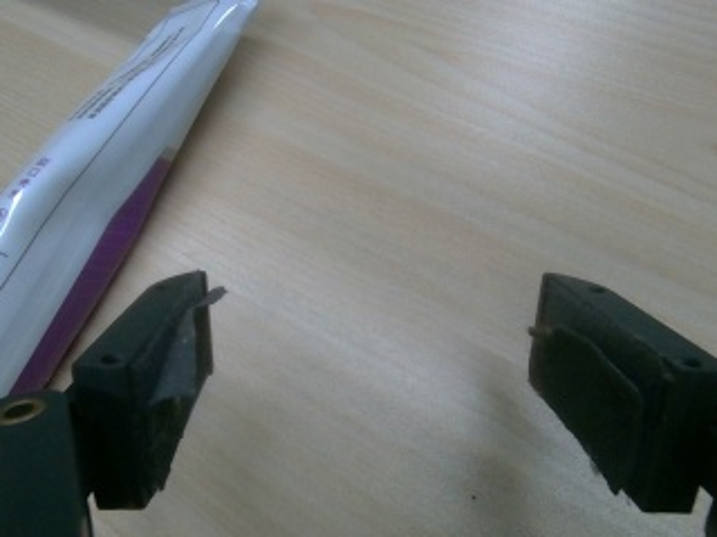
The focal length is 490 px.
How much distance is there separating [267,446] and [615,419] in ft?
0.248

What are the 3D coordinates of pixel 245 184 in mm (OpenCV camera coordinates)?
(-36, -27, 151)

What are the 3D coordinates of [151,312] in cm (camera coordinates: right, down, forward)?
(-3.3, 0.7, 7.5)

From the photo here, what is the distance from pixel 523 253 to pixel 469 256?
1.5 centimetres

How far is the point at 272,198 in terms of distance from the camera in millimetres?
149

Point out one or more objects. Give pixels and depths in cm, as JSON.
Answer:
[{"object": "tube", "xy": [54, 224], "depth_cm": 11.2}]

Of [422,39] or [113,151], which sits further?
[422,39]

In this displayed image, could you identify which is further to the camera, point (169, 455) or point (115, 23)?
point (115, 23)

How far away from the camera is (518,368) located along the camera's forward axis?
0.126 metres

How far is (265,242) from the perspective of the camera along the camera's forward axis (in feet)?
0.465

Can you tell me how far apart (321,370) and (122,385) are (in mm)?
69

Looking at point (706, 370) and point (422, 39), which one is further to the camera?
point (422, 39)

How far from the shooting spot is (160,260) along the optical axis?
139mm

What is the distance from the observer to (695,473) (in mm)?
68

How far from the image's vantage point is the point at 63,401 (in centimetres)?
6.0

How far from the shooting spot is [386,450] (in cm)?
11.6

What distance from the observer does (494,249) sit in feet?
0.463

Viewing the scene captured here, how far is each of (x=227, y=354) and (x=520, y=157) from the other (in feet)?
0.353
